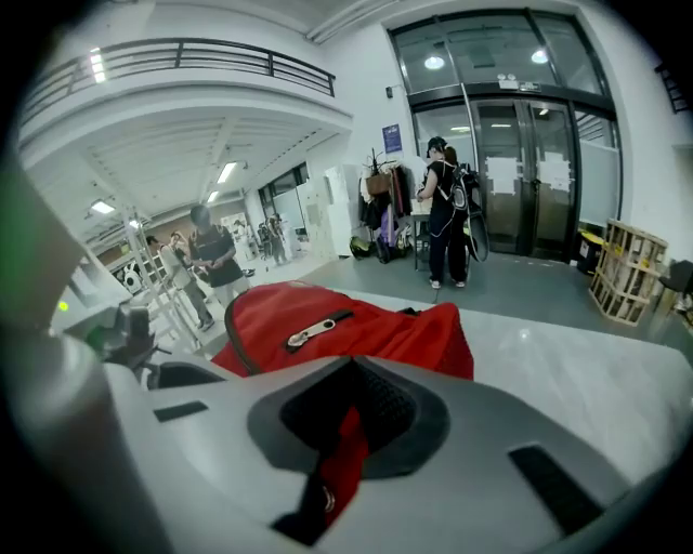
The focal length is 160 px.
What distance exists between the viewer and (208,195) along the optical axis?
11.722ft

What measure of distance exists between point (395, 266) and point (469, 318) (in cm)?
205.4

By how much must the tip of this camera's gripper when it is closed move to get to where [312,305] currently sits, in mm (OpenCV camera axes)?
(-45, -15, 100)

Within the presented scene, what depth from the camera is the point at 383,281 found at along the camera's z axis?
1.973m

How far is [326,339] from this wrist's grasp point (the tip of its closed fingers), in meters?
0.053

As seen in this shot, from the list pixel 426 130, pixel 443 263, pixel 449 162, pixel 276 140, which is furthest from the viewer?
pixel 276 140

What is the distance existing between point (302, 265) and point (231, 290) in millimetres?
2010

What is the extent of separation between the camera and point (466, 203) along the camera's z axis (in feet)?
3.579

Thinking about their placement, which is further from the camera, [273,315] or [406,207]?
[406,207]

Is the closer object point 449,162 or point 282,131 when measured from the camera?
point 449,162

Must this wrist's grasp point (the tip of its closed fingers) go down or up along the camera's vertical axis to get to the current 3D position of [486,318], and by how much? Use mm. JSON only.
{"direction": "down", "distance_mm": 33}

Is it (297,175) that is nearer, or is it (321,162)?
(321,162)

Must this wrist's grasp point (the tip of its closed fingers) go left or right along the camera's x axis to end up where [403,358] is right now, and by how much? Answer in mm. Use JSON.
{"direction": "right", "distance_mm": 51}

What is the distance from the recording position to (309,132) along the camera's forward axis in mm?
2599

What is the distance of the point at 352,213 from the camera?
269.3 cm

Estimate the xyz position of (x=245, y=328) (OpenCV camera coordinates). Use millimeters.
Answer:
(-132, 64, 176)

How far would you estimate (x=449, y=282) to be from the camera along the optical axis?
5.498ft

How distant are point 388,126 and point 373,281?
244.6 cm

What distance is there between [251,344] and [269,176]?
216.72 inches

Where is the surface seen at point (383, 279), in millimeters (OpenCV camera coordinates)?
(396, 43, 2032)

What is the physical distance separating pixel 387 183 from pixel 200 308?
3.184 m

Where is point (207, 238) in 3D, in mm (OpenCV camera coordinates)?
(-1403, -366, 1260)

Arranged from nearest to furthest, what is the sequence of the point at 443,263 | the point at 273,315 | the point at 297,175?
1. the point at 273,315
2. the point at 443,263
3. the point at 297,175

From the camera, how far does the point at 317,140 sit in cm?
273.1

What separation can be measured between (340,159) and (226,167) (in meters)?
2.172

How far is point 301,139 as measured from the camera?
2804 millimetres

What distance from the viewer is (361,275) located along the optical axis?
7.390 ft
